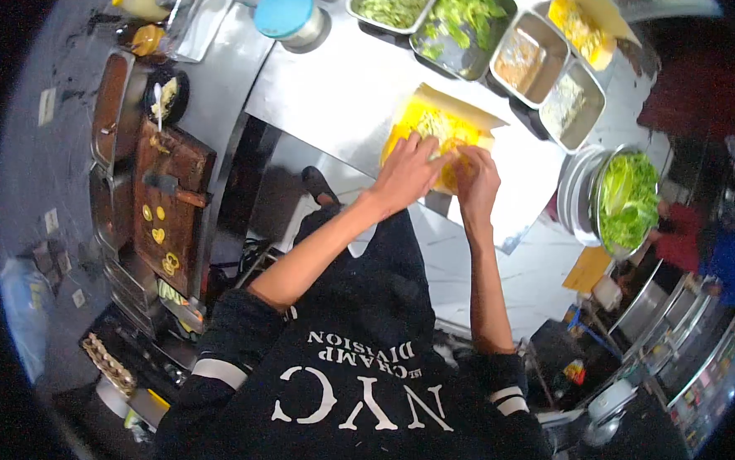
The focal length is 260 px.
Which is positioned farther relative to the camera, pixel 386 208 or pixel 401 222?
pixel 401 222

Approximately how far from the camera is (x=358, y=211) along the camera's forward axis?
375 mm

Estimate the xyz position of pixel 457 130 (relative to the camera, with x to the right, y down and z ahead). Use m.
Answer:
(0.164, -0.183, 0.423)

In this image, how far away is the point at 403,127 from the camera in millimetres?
432

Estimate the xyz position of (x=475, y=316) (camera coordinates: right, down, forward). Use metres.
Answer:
(0.175, 0.145, 0.379)

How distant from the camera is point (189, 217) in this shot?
0.55 m

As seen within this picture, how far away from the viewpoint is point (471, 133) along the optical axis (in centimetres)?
42.7

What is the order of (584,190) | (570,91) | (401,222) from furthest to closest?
1. (401,222)
2. (584,190)
3. (570,91)

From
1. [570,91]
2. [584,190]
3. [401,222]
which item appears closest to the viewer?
[570,91]

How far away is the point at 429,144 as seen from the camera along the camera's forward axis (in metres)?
0.37

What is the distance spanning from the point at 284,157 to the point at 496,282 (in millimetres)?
1069

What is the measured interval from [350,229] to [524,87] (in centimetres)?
43.7

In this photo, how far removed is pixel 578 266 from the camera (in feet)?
5.02

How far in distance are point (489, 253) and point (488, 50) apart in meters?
0.38

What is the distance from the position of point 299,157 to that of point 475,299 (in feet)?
3.63

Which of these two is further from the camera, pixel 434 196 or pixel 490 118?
pixel 434 196

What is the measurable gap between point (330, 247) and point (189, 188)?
1.332 feet

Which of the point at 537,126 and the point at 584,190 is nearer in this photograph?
the point at 537,126

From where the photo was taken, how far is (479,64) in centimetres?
37.2

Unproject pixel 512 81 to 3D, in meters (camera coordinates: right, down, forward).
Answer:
(0.281, -0.291, 0.380)

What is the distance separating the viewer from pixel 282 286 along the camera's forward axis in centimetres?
32.6

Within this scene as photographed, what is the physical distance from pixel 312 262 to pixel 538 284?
1788 mm

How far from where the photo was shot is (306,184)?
1.39 meters
